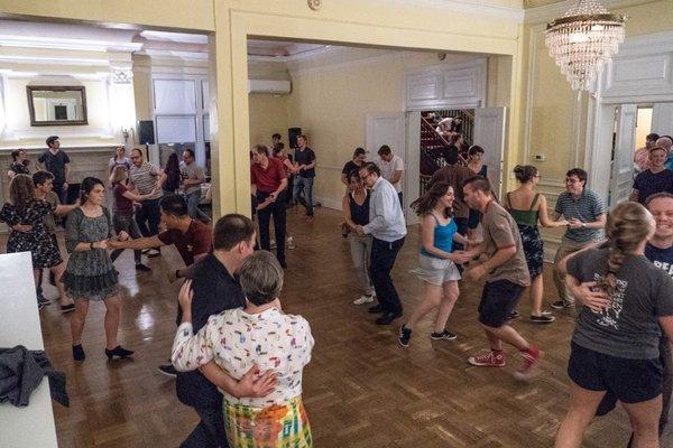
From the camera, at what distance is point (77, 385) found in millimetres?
3695

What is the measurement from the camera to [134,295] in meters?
5.75

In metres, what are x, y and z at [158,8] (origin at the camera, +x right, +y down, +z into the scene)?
(-1.54, -1.87, 4.69)

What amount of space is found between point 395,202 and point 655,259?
242cm

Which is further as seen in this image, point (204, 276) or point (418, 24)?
point (418, 24)

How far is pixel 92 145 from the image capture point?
10477 mm

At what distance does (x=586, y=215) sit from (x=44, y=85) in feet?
31.4

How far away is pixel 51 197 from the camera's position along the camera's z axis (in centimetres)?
516

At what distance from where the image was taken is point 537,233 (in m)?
4.70

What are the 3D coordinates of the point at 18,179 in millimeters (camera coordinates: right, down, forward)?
(-2673, -372, 4555)

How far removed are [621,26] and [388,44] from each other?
245cm

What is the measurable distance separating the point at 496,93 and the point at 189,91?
22.5 feet

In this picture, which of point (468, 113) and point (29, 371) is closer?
point (29, 371)

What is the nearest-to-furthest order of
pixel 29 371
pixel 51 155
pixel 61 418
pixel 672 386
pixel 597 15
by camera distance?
pixel 29 371 < pixel 672 386 < pixel 61 418 < pixel 597 15 < pixel 51 155

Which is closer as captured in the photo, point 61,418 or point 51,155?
point 61,418

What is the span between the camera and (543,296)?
18.1 ft

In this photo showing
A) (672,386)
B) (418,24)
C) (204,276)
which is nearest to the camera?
(204,276)

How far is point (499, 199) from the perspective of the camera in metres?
7.43

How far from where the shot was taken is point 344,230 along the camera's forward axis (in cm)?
761

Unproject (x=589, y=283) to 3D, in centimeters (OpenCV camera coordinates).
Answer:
(105, 25, 225)

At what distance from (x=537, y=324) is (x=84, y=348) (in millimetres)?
3810

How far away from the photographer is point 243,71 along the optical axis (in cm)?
518

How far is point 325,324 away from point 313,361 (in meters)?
0.76
